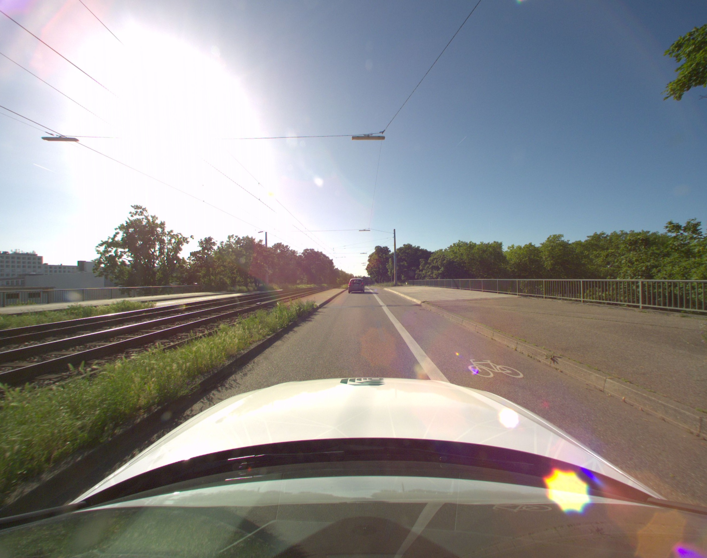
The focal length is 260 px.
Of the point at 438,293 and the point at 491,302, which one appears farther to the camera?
the point at 438,293

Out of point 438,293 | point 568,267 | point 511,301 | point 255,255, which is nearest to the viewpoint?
point 511,301

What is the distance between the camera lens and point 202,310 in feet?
37.0

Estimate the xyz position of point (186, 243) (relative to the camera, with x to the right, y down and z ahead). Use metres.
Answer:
(-39.23, -7.67, 60.43)

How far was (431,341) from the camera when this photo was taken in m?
6.33

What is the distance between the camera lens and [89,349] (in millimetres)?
5290

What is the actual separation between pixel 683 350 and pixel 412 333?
15.9 feet

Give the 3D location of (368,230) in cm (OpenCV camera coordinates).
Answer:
(141, -663, 3792)

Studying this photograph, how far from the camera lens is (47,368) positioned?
383 cm

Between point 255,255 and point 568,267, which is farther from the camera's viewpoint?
point 568,267

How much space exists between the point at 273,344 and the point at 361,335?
2236mm

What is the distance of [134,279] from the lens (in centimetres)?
5228

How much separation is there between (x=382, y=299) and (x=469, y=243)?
50400mm

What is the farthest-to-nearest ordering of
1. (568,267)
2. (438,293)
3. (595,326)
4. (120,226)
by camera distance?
1. (568,267)
2. (120,226)
3. (438,293)
4. (595,326)

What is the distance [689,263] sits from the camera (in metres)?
8.29

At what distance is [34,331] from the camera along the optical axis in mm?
7358

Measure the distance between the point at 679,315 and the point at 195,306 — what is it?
56.1 feet

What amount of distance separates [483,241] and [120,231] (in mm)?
76382

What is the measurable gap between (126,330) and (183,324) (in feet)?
4.41

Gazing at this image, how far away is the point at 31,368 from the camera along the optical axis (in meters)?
3.69

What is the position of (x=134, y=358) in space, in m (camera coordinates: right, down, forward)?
(-3.24, 1.17, 3.83)

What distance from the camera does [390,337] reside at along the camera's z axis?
6.74 m

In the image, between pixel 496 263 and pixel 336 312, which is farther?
pixel 496 263
